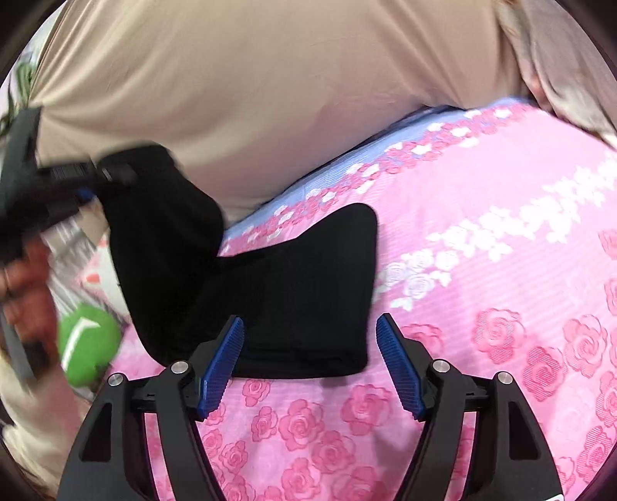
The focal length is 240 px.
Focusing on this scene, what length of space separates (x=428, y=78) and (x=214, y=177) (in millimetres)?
544

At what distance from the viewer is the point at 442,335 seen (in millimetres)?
140

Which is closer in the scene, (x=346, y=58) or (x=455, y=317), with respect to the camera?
(x=455, y=317)

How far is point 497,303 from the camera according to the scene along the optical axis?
0.127m

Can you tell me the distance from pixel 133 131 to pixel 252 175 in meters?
0.363

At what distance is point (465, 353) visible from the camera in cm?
11.9

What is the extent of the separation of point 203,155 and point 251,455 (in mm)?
557

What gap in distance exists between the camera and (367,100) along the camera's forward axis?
39.8cm

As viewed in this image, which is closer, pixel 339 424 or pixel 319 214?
pixel 339 424

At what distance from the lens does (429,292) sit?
0.564ft

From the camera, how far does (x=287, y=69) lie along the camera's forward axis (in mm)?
346

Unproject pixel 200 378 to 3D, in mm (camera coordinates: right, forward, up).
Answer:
(-37, 68, -40)

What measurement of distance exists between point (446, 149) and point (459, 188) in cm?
13.7

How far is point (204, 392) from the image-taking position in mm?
63

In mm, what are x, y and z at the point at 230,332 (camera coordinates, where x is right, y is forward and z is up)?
(-34, 95, -31)

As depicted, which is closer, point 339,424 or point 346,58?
point 339,424

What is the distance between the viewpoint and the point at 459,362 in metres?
0.118

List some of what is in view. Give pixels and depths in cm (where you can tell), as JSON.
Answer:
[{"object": "pants", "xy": [292, 293]}, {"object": "bed", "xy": [501, 301], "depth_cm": 12.6}]
